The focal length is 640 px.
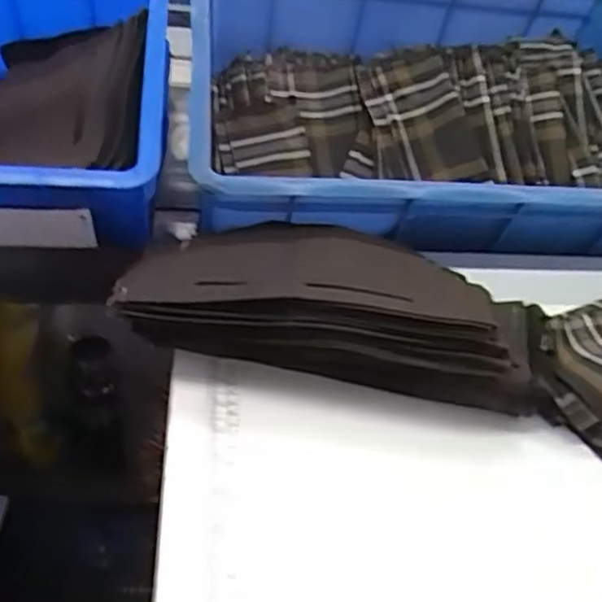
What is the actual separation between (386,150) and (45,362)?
56.7cm

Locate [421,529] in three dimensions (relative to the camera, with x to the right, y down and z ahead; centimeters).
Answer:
(7.6, 14.4, 40.7)

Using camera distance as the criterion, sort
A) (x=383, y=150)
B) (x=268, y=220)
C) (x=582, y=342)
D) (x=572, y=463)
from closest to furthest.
(x=572, y=463) < (x=582, y=342) < (x=268, y=220) < (x=383, y=150)

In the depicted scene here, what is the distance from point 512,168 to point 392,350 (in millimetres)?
326

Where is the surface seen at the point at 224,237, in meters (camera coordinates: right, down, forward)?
(-0.069, -0.058, 0.579)

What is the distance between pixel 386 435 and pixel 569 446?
0.411ft

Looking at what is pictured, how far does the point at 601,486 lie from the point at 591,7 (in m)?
0.706

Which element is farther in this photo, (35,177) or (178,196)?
(178,196)

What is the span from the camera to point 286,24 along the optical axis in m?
0.891

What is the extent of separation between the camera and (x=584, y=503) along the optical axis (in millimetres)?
401

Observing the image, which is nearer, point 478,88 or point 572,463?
point 572,463

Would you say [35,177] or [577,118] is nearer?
[35,177]

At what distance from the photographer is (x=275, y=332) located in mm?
438

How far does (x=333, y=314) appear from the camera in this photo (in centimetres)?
44.9

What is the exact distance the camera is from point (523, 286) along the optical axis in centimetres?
63.6

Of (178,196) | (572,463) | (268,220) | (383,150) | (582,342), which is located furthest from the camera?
(178,196)

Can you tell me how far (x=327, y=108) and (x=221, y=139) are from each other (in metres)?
0.141

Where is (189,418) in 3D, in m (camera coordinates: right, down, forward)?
(-0.074, 0.078, 0.425)

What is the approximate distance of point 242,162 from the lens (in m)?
0.677

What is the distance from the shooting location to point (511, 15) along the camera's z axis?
0.863 meters

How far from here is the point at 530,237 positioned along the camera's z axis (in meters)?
0.676

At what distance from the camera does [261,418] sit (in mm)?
444

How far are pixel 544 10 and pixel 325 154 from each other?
1.362ft
